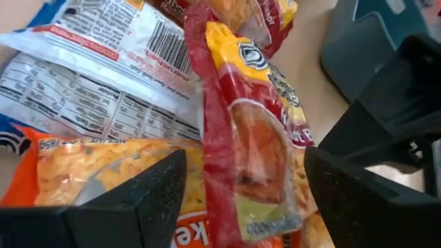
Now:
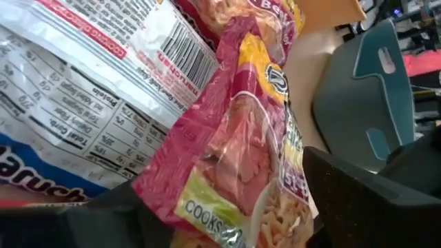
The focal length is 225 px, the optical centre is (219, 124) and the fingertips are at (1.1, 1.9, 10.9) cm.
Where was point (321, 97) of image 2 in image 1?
[326, 47]
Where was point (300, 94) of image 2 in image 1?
[306, 49]
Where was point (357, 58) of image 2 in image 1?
[357, 2]
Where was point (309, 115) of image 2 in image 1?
[317, 66]
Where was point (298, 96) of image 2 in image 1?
[303, 51]
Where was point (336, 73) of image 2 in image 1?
[338, 21]
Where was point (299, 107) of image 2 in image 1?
[305, 61]
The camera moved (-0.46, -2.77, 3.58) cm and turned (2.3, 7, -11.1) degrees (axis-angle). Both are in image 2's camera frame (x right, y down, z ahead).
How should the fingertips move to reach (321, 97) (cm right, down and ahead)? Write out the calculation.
Match in image 1: (326, 47)
Lens distortion: small
With the camera's turn undone = (326, 47) rotated by (-2.3, -7, 11.1) degrees = (304, 79)
Disparity in y = 79 - 97 = -18 px
Pixels from centre = 79 - 124 = -45 px
Depth = (focal length * move down - pixels from centre * move ahead) / disparity = (225 * (-2.77) - (-45) * 3.58) / (-18) = (-623.25 - (-161.1)) / (-18) = -462.15 / (-18) = 25.7 cm
Right of the camera = (x - centre x) * depth / focal length = (321 - 219) * 25.7 / 225 = 11.7 cm
Down from the camera = (y - centre y) * depth / focal length = (97 - 124) * 25.7 / 225 = -3.1 cm
Offset = (right, down, depth) - fingertips = (11.7, -3.1, 25.7) - (1.1, 1.9, 10.9) = (10.6, -5.0, 14.8) cm
Between the fingers? no
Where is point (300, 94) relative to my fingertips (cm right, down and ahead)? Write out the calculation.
Match in image 1: (306, 49)
Lens distortion: small
With the camera's turn undone = (306, 49) rotated by (-2.3, -7, 11.1) degrees = (286, 76)
Disparity in y = 76 - 94 = -18 px
Pixels from centre = 76 - 124 = -48 px
Depth = (focal length * move down - pixels from centre * move ahead) / disparity = (225 * (-2.77) - (-48) * 3.58) / (-18) = (-623.25 - (-171.84)) / (-18) = -451.41 / (-18) = 25.1 cm
Right of the camera = (x - centre x) * depth / focal length = (300 - 219) * 25.1 / 225 = 9.0 cm
Down from the camera = (y - centre y) * depth / focal length = (94 - 124) * 25.1 / 225 = -3.3 cm
Offset = (right, down, depth) - fingertips = (9.0, -3.3, 25.1) - (1.1, 1.9, 10.9) = (7.9, -5.2, 14.2) cm
Between the fingers? no
